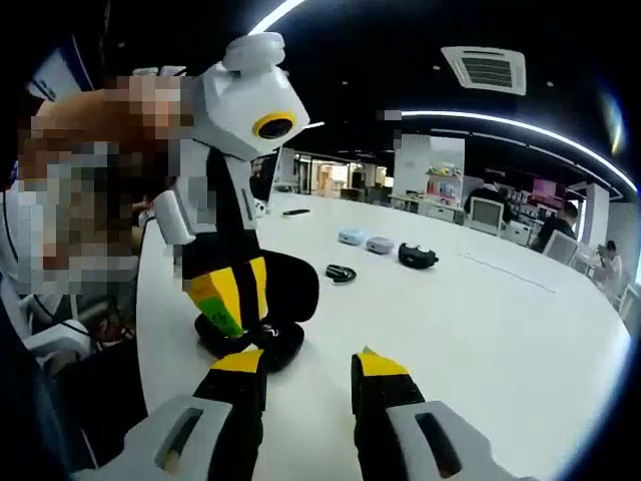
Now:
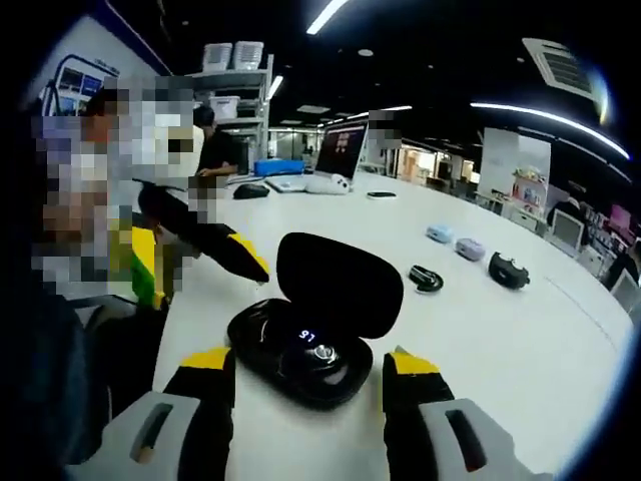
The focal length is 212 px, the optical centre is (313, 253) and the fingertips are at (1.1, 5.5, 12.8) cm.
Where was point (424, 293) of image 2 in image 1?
[339, 284]
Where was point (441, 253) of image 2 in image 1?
[353, 252]
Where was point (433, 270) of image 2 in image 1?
[345, 265]
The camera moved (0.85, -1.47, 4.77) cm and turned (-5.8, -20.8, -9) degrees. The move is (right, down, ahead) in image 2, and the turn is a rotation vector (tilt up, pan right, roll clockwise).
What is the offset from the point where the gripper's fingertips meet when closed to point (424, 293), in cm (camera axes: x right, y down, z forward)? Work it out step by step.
In image 1: (339, 284)
Lens distortion: too large to triangulate
Depth ~ 19.3 cm
Right of the camera ~ 11.4 cm
Down from the camera ~ 4.1 cm
From the fingertips = (right, down, depth) - fingertips = (11.4, 4.1, 19.3) - (1.1, 5.5, 12.8) = (10.3, -1.4, 6.5) cm
Between the fingers? no
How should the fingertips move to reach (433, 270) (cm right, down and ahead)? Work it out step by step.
In image 1: (345, 265)
Lens distortion: too large to triangulate
Depth ~ 23.5 cm
Right of the camera ~ 15.1 cm
Down from the camera ~ 2.1 cm
From the fingertips = (right, down, depth) - fingertips = (15.1, 2.1, 23.5) - (1.1, 5.5, 12.8) = (14.0, -3.4, 10.7) cm
Between the fingers? no
